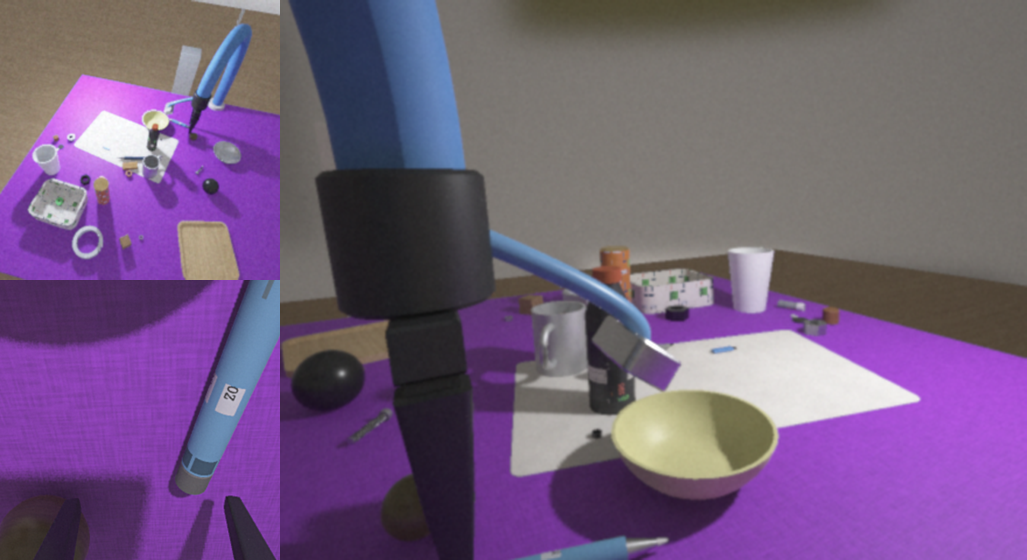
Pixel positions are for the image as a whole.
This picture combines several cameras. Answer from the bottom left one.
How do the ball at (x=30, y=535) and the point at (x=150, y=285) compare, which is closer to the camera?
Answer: point at (x=150, y=285)
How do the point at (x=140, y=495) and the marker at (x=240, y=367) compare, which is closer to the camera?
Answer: marker at (x=240, y=367)
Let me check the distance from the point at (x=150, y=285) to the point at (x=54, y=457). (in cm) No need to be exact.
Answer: 9
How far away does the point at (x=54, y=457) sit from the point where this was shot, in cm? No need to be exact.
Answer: 15
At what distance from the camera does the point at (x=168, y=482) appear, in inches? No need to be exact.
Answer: 6
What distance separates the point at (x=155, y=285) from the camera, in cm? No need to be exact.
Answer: 11
